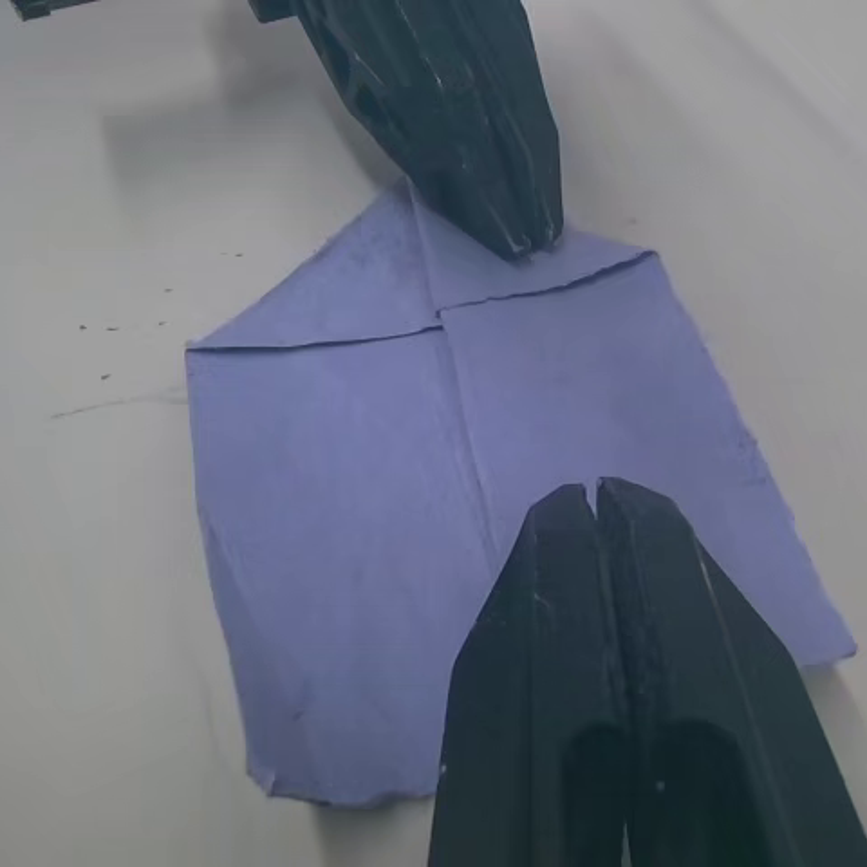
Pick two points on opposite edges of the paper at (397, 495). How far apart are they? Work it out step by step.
Physical size ≈ 8.4 cm
Edges: (208, 558), (724, 388)
Size in pixels = √((724 - 208)² + (558 - 388)²) = 543 px
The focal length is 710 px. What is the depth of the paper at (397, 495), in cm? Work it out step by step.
Depth = focal length × physical size / size in pixels = 710 × 8.4 / 543 = 11.0 cm
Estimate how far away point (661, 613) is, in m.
0.066
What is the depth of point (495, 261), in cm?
12.7
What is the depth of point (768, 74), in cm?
17.9
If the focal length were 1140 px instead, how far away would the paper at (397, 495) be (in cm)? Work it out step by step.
Depth = focal length × physical size / size in pixels = 1140 × 8.4 / 543 = 17.6 cm
